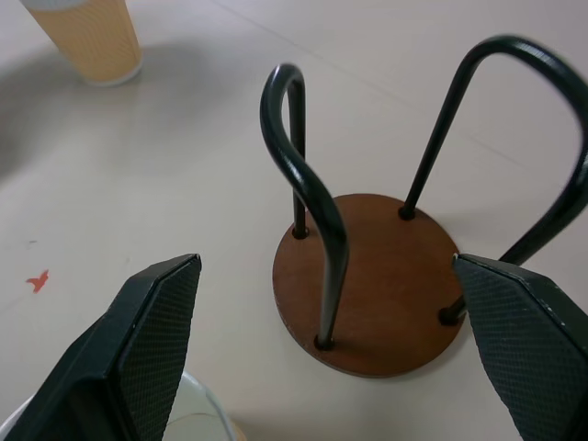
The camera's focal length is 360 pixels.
What's the distance between the spot at (90, 344) and the holder seen at (368, 285)? Report lengths in centimeters.
=> 15.8 cm
What is the depth value of the holder seen at (368, 285)? Report lengths in centimeters.
=> 19.9 cm
how far away is the spot at (143, 404) from the camera in this shot
Report lengths in centimeters.
=> 6.4 cm
Compare the depth of the spot at (193, 16) and the spot at (90, 344); which is closer to the camera?
=> the spot at (90, 344)
Depth of the spot at (280, 280) from the viewer? Report lengths in centimeters.
=> 20.3 cm
